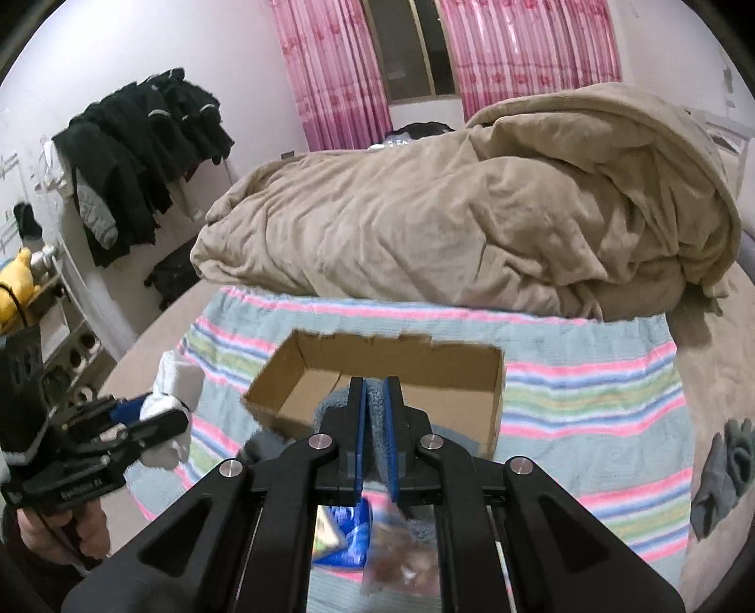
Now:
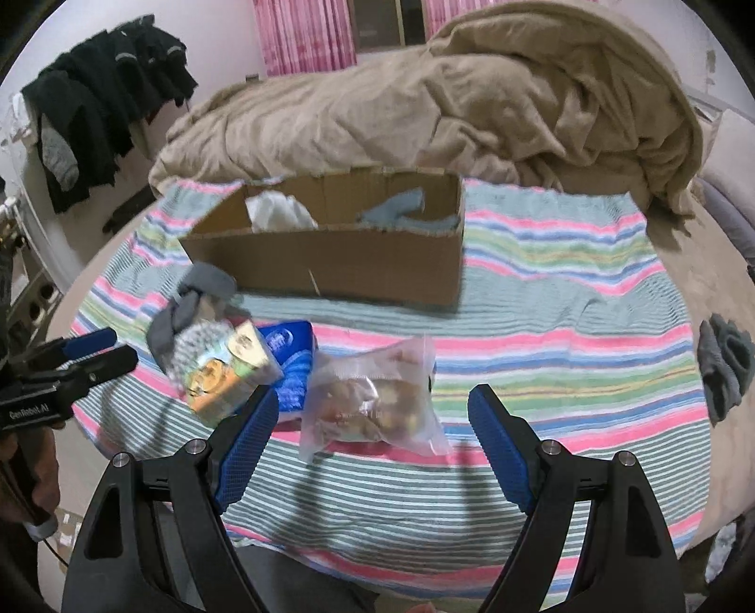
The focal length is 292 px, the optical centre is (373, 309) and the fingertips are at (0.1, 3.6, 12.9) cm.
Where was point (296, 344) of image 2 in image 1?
[357, 519]
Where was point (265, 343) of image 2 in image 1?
[334, 521]
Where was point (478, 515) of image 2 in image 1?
out of view
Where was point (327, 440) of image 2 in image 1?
[379, 586]
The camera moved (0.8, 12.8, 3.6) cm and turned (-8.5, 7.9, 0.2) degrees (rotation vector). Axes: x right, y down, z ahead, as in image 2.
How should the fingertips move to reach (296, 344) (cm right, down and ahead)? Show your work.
Same point in image 1: (357, 519)
Lens distortion: too large to triangulate
Estimated depth ≈ 19.1 cm
Right of the camera ≈ -5.2 cm
Down from the camera ≈ 2.4 cm
From the fingertips = (right, down, depth) − fingertips = (-5.2, 2.4, 19.1) − (0.1, 3.6, 12.9) = (-5.3, -1.2, 6.2) cm
Between the fingers? no
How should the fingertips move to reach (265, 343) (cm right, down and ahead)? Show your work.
Same point in image 1: (334, 521)
Lens distortion: too large to triangulate
Estimated depth ≈ 18.1 cm
Right of the camera ≈ -7.0 cm
Down from the camera ≈ 2.3 cm
From the fingertips = (right, down, depth) − fingertips = (-7.0, 2.3, 18.1) − (0.1, 3.6, 12.9) = (-7.1, -1.3, 5.2) cm
Between the fingers? no
